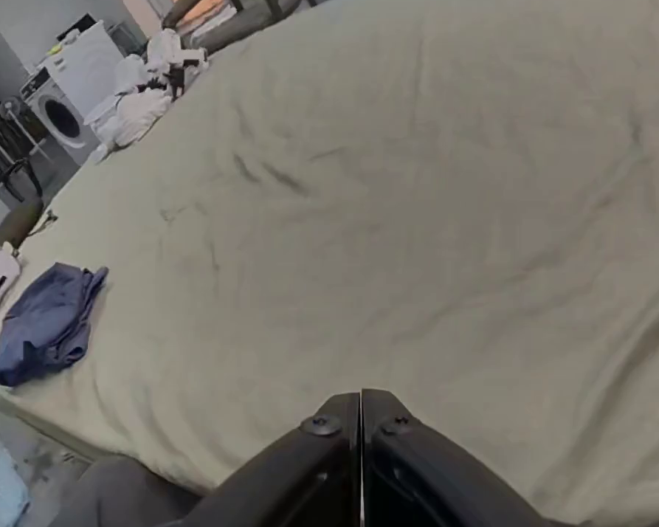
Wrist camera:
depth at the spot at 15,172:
184 cm
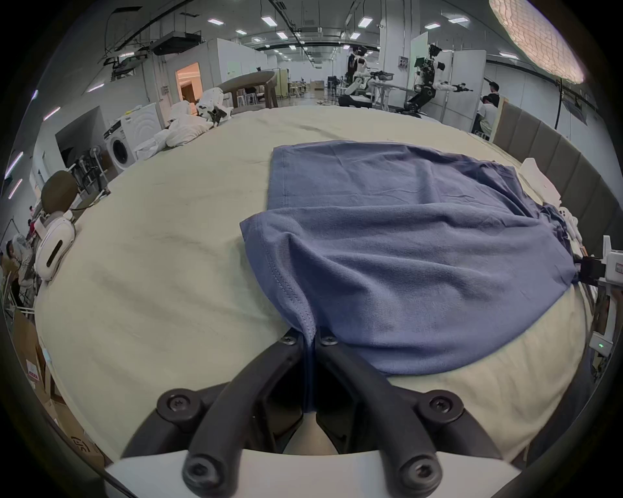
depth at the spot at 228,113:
67 cm
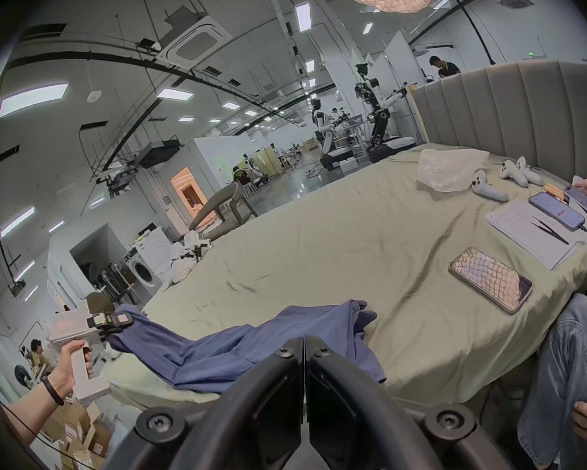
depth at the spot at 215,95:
623 cm
